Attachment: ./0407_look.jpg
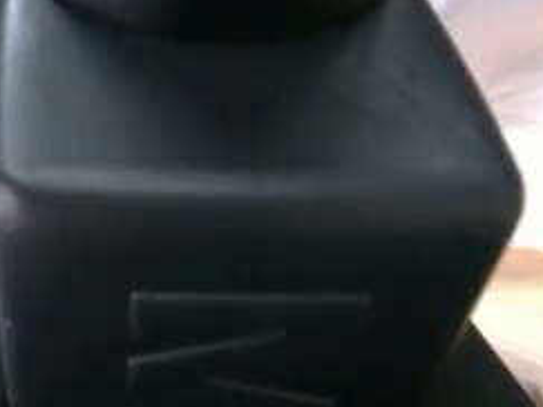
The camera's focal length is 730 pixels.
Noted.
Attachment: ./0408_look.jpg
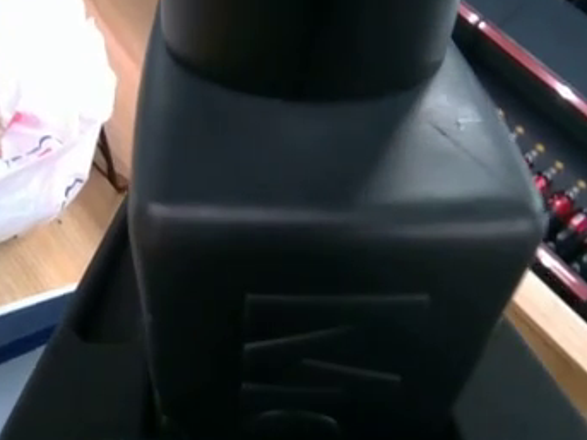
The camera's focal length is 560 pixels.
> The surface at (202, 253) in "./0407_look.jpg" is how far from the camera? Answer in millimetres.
50
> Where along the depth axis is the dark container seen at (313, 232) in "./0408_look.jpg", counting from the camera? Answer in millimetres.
50
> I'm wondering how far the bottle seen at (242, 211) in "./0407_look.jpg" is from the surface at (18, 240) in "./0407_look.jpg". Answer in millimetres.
15
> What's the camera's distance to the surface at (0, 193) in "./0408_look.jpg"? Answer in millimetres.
222
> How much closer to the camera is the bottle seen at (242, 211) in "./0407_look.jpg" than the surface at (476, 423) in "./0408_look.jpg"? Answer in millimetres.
24
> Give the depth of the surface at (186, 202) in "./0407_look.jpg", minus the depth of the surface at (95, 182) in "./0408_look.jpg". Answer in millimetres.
-381
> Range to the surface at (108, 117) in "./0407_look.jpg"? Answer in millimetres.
50
